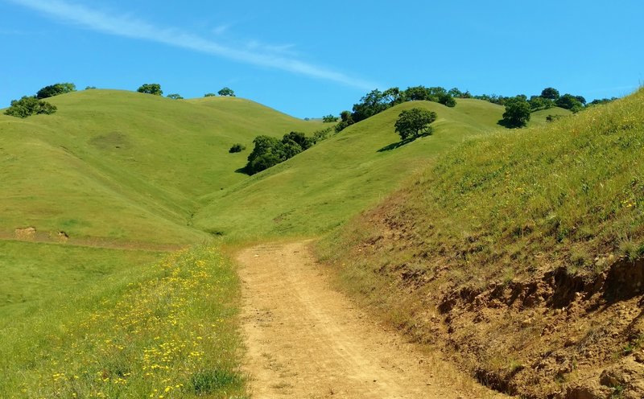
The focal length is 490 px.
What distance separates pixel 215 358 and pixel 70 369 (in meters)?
3.38

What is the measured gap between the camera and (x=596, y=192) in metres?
12.7

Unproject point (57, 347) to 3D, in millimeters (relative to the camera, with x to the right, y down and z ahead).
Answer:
(-8779, 4931, 16172)

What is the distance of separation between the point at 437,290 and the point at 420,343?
2.41 m

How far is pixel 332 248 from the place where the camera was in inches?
1062

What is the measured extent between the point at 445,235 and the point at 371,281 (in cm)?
326

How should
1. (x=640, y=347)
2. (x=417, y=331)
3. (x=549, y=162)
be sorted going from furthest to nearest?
1. (x=549, y=162)
2. (x=417, y=331)
3. (x=640, y=347)

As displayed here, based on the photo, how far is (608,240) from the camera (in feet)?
34.4

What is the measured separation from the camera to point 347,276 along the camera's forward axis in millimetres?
20641

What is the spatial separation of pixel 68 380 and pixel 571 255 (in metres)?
11.2

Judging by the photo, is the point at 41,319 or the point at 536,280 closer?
the point at 536,280

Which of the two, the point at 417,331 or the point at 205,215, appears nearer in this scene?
the point at 417,331

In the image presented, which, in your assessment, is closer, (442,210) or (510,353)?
(510,353)

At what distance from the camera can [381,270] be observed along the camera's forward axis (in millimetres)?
18891

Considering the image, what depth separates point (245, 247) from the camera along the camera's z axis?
112 ft

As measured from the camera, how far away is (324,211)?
57.7m

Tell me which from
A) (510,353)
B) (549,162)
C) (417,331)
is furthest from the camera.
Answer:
(549,162)

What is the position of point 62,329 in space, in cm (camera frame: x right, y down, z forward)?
(-964, 483, 1809)

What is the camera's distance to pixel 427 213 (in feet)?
70.2

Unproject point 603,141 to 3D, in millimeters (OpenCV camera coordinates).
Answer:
(9448, -1960, 16359)

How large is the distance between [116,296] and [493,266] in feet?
55.7

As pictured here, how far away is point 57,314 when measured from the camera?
22.2 meters

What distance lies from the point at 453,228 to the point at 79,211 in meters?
52.1
